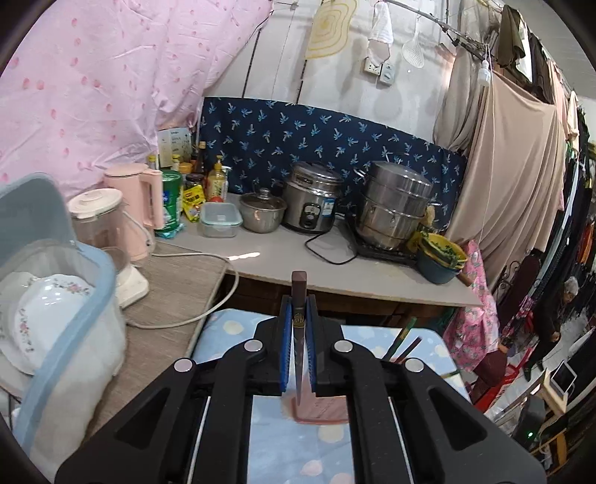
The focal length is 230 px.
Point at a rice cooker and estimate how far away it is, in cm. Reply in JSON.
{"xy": [311, 201], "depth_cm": 87.1}
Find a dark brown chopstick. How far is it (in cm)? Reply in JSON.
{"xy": [299, 328], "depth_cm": 11.6}
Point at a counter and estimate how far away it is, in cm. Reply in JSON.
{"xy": [298, 261], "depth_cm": 76.0}
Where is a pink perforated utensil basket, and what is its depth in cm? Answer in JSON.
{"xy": [320, 411], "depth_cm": 30.1}
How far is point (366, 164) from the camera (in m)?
1.065
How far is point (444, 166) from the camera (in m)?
1.002
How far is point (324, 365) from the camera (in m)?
0.073
